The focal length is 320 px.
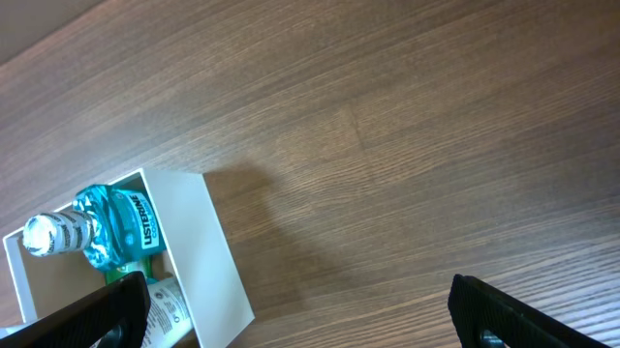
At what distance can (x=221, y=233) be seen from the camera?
372mm

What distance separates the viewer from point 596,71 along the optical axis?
0.300 m

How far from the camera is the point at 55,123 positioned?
0.448m

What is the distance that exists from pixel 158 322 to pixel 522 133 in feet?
1.230

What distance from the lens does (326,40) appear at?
36.3 centimetres

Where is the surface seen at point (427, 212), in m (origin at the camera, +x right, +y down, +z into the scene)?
(0.126, 0.041, 0.327)

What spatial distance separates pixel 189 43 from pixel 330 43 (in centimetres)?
18.6

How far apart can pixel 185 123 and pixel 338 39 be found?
0.705 ft

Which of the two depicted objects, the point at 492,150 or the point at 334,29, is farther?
the point at 334,29

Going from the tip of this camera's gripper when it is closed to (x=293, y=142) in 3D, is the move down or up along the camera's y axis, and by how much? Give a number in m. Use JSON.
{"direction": "up", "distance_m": 0.070}

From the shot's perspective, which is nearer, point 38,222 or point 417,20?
point 38,222

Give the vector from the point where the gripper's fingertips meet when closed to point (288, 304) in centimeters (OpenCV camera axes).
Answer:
(-2.1, 11.4, 26.0)

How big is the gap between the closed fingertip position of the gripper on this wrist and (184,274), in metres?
0.223

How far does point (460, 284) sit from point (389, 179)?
0.253m

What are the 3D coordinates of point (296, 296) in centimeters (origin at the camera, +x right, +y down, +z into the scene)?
(-1.2, 13.9, 35.3)

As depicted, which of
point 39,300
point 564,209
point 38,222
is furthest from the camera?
point 39,300

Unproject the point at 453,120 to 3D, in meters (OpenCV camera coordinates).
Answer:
(0.153, -0.055, 0.327)

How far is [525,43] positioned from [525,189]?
0.486ft

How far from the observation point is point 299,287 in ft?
1.157

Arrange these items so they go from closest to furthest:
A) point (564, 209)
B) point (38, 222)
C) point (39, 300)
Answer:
point (38, 222)
point (564, 209)
point (39, 300)

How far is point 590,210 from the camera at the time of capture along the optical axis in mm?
294

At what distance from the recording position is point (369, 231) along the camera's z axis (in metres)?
0.339

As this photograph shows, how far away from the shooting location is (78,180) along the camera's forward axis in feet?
1.417

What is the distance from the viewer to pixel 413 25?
34.2 cm

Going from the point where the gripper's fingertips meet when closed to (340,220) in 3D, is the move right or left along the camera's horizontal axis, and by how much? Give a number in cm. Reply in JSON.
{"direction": "right", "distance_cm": 3.7}

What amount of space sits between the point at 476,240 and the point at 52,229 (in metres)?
0.363

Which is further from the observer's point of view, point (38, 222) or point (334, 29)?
point (334, 29)
